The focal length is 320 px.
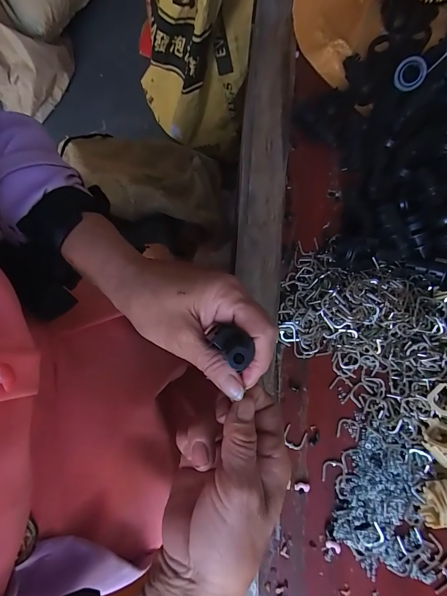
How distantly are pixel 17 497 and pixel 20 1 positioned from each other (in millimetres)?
1557

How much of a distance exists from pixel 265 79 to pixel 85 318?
293 mm

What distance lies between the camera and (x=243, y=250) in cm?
29.5

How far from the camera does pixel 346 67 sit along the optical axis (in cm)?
34.5

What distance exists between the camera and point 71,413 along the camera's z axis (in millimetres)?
244

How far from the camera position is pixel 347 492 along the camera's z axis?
262 millimetres

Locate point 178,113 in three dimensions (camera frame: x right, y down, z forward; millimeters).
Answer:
(-146, -600, 1041)

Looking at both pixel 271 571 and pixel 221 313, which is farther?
pixel 271 571

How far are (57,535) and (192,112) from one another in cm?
108.2

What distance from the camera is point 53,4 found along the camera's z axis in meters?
1.096

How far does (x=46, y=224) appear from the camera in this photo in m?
0.217

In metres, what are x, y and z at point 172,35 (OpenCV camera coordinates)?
(-0.144, -0.734, 0.894)

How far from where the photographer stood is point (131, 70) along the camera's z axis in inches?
49.42

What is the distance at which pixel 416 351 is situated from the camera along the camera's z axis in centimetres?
26.7

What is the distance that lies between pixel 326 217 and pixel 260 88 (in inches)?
5.80

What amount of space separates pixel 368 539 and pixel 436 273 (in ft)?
0.742

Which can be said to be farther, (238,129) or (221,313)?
(238,129)

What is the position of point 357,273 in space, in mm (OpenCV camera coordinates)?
(122, -22, 291)

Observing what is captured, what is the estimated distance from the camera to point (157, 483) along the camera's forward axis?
30.4 cm

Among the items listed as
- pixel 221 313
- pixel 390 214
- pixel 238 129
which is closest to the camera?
pixel 221 313

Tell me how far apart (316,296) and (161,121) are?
107.3cm

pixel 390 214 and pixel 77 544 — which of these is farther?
pixel 390 214

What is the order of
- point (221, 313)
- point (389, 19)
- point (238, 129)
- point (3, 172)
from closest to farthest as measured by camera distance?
1. point (221, 313)
2. point (3, 172)
3. point (389, 19)
4. point (238, 129)
